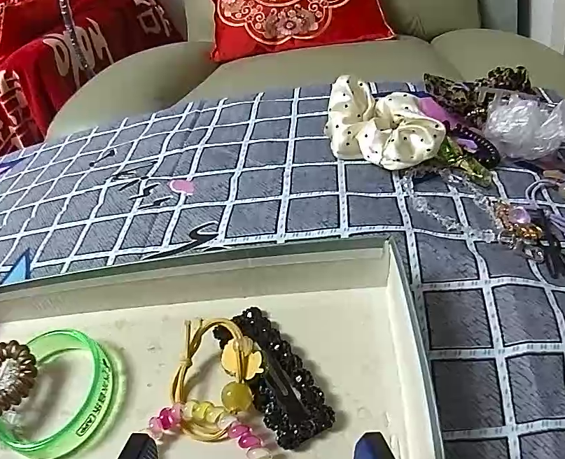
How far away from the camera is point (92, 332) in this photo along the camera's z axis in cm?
22.9

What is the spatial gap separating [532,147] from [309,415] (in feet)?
0.858

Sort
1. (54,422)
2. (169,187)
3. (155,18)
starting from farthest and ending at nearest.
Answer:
1. (155,18)
2. (169,187)
3. (54,422)

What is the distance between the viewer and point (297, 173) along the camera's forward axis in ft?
1.051

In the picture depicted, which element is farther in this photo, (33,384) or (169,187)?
(169,187)

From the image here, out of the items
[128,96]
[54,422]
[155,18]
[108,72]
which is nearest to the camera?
[54,422]

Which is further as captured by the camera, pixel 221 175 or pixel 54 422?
pixel 221 175

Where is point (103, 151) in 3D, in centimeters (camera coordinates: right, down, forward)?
(-18.1, -8.9, 41.8)

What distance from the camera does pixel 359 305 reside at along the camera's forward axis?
0.723 feet

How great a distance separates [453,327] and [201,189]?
0.677 feet

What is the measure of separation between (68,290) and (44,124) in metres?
0.787

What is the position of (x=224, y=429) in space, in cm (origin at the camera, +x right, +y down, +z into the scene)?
(-2.5, 8.5, 16.9)

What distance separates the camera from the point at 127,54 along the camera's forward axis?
4.014 feet

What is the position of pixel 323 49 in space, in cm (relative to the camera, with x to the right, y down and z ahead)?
(9.0, -38.7, 85.7)

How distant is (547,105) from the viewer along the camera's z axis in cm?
28.4

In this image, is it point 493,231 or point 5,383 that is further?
point 493,231

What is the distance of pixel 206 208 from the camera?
304 millimetres

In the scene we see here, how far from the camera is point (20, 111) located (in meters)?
0.826

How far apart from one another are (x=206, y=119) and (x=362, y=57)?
497 mm

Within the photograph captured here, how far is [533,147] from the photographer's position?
0.288 meters

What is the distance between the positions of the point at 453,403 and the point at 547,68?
2.189 ft

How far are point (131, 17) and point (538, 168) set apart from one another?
1379 millimetres

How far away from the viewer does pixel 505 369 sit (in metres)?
0.180
